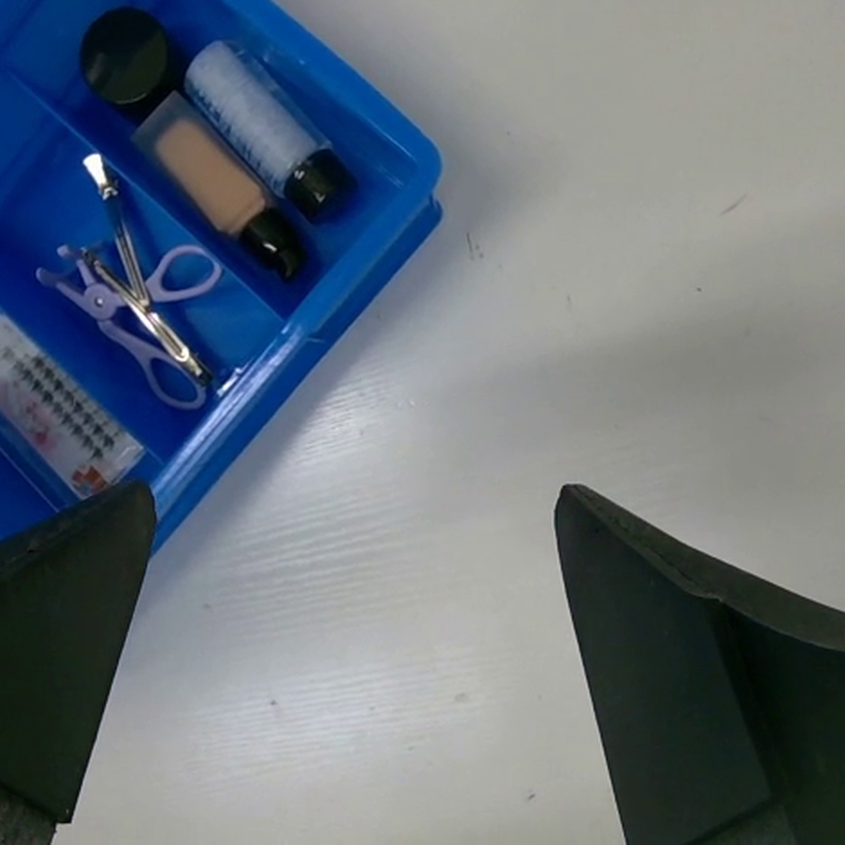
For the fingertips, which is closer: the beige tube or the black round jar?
beige tube

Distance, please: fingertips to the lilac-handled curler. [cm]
25.0

